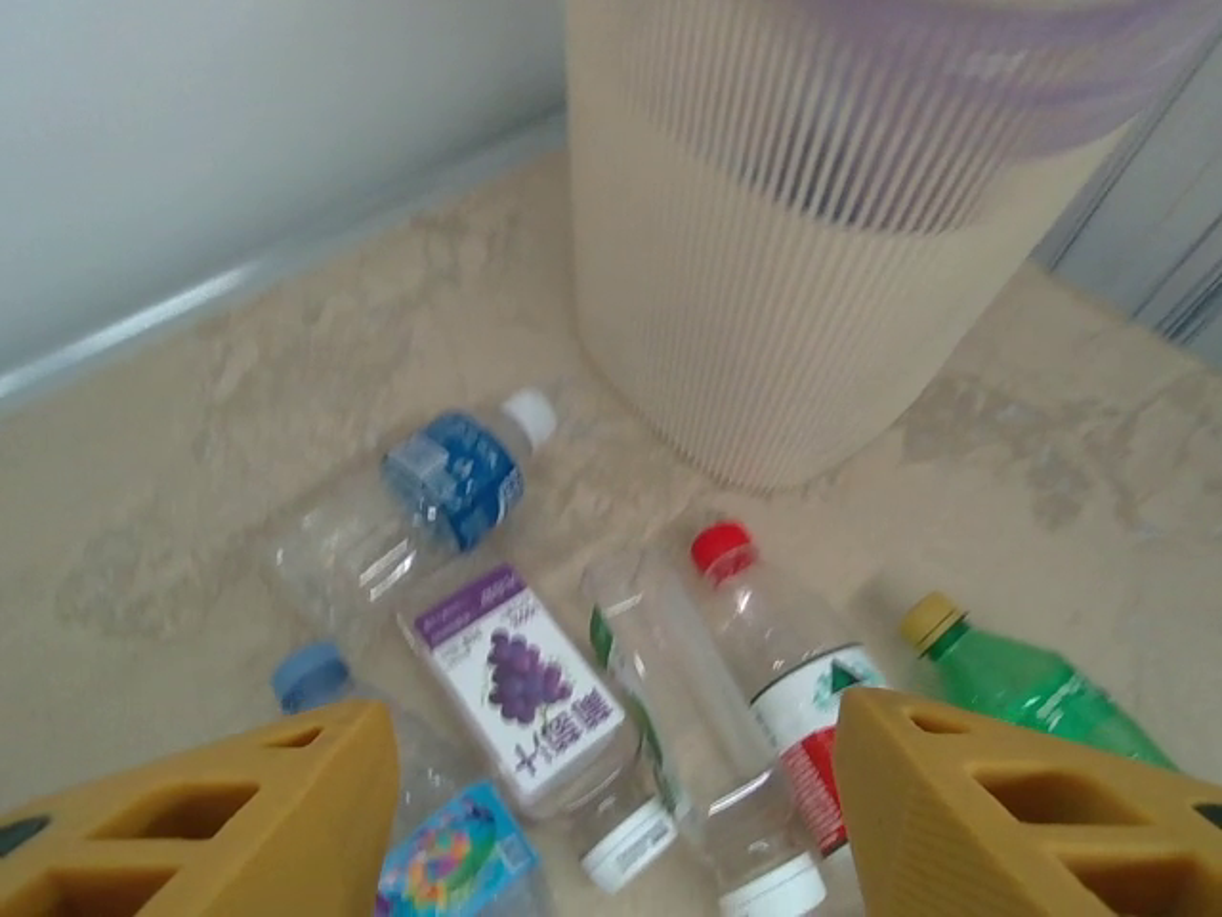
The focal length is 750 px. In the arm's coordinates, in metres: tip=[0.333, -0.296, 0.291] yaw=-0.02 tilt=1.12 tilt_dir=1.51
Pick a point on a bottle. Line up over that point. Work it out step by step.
Bottle: at (999, 677)
Going straight down, the gripper lands: below the picture
Offset right in the picture ≈ 0.191 m
Offset up in the picture ≈ 0.095 m
Picture right, in the arm's axes = (cos(yaw), sin(yaw)) = (cos(-0.02), sin(-0.02)) = (1.000, -0.020)
Picture up, in the arm's axes = (-sin(yaw), cos(yaw)) = (0.020, 1.000)
Move = offset right · picture right + offset up · picture up = 0.191 · (1.000, -0.020) + 0.095 · (0.020, 1.000) = (0.193, 0.091) m
New position = tip + move = (0.333, -0.296) + (0.193, 0.091) = (0.526, -0.205) m
Length of the move = √(0.193² + 0.091²) = 0.213 m
Lined up before the move (within 0.02 m)? 0.213 ≥ 0.02, so no
